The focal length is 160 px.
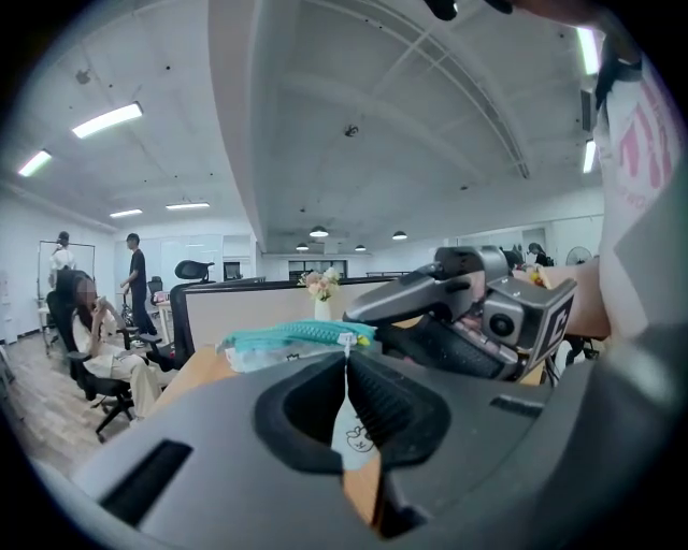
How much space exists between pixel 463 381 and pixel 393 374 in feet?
0.117

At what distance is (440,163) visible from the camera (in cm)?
285.6

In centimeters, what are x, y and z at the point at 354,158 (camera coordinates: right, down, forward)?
(18.8, -231.9, 285.9)

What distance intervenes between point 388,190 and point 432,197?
4.600 ft

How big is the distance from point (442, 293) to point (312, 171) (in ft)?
12.485

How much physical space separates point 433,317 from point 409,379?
0.077 m

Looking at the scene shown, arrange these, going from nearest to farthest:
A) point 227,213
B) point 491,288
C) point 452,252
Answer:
point 491,288, point 452,252, point 227,213

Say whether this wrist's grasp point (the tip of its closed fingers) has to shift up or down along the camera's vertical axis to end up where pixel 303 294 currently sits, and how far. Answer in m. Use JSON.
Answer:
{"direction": "down", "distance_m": 0.047}

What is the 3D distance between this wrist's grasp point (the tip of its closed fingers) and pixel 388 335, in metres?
0.034

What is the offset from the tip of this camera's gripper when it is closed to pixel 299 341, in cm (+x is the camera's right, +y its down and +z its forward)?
(-4.3, -0.1, 0.8)

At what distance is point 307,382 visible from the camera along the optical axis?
0.070 meters

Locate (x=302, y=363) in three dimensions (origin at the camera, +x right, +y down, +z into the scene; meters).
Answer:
(-0.025, 0.053, 0.087)

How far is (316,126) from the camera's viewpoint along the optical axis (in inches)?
80.93

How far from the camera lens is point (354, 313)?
124 millimetres

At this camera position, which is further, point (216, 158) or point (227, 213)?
point (227, 213)

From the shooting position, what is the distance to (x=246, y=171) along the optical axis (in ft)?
4.599

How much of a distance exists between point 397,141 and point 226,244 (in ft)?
16.606

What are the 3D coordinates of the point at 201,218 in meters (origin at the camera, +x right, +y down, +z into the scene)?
(-4.137, -1.592, 3.653)

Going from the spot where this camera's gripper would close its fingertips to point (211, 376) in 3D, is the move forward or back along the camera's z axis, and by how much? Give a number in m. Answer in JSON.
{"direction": "forward", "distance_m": 0.245}

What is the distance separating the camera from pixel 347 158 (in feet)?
9.344

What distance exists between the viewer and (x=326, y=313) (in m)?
0.716

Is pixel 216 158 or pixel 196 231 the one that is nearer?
pixel 216 158

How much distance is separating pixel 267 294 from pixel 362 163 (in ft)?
11.272

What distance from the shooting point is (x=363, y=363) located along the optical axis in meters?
0.090

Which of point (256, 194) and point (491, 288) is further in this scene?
point (256, 194)

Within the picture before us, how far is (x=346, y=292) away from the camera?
0.844m

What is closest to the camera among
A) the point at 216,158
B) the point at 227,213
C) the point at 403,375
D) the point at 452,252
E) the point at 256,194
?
the point at 403,375
